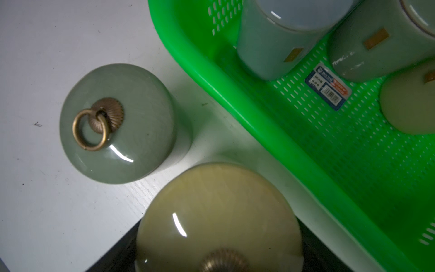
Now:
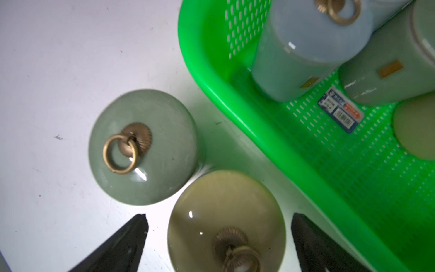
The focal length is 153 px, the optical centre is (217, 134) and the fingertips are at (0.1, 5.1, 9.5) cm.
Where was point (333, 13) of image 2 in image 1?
out of view
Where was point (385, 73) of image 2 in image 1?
[371, 44]
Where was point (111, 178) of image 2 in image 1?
[84, 156]
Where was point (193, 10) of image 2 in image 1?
out of view
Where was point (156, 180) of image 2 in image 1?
[132, 157]
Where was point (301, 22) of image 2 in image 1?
out of view
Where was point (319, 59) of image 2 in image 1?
[302, 26]
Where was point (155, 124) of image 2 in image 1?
[127, 99]
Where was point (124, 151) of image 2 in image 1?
[94, 127]
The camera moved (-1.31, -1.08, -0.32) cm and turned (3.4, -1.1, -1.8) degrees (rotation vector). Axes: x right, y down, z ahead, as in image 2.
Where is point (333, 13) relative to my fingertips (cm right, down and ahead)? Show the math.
In image 1: out of view, so can't triangulate
Estimated depth ≈ 10.4 cm
Right of the camera ≈ 8.0 cm
Down from the camera ≈ -7.7 cm
Offset = (right, down, depth) - fingertips = (8.0, -7.7, 10.4) - (0.1, 5.1, 9.5) = (7.9, -12.8, 0.9) cm
Would closing now pinch that exact spot? no
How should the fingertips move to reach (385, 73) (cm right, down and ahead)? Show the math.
In image 1: (371, 44)
Lens distortion: small, but non-square pixels can throw off triangulation
Estimated depth ≈ 15.2 cm
Right of the camera ≈ 16.8 cm
Down from the camera ≈ -5.7 cm
Offset = (right, down, depth) - fingertips = (16.8, -5.7, 15.2) - (0.1, 5.1, 9.5) = (16.7, -10.8, 5.7) cm
Would closing now pinch that exact spot? no
